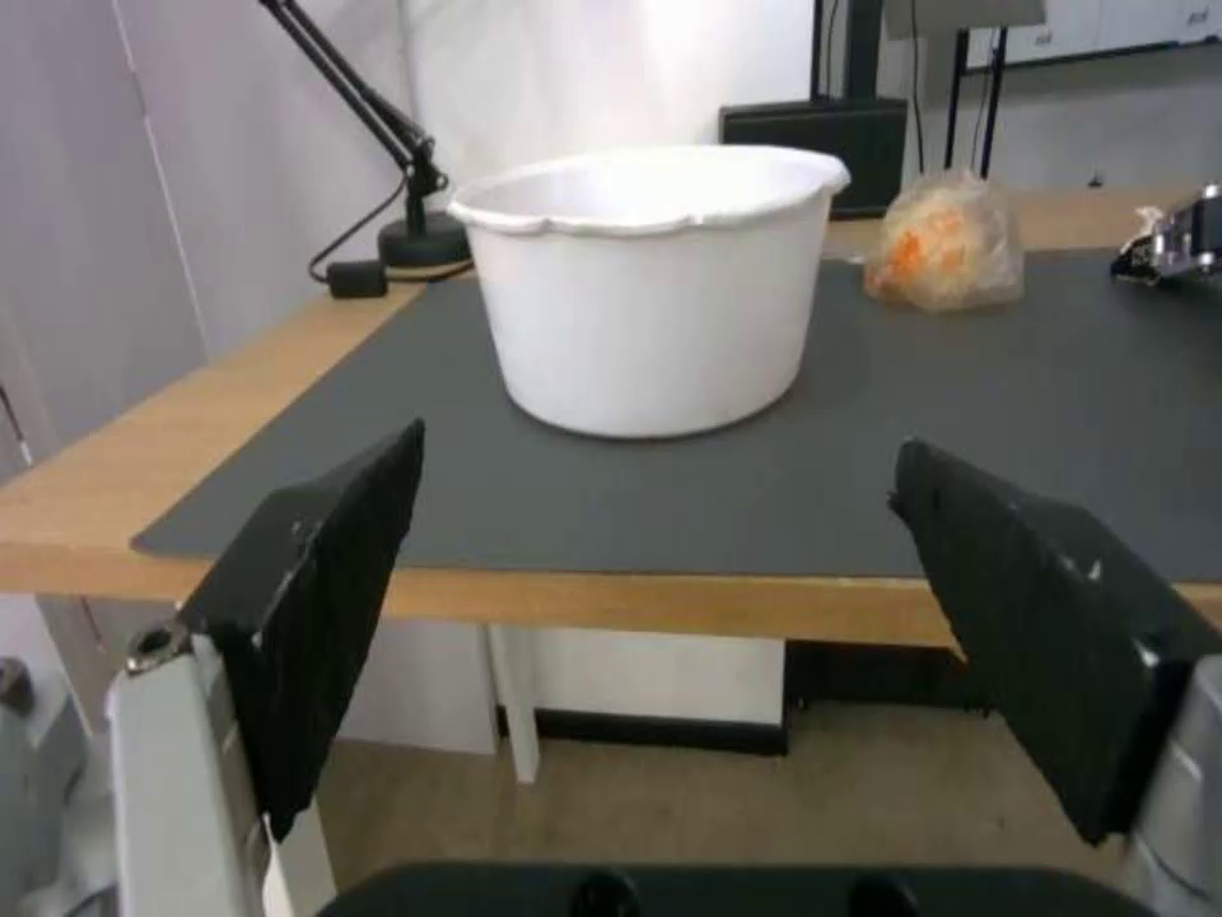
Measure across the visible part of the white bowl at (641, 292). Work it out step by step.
Actual size ≈ 18.4 cm
Opposite edges: (483, 298), (815, 286)
Apparent size = √((815 - 483)² + (298 - 286)²) = 332 px
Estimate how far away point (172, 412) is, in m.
0.416
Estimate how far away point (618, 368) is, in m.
0.312
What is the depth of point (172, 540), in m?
0.293
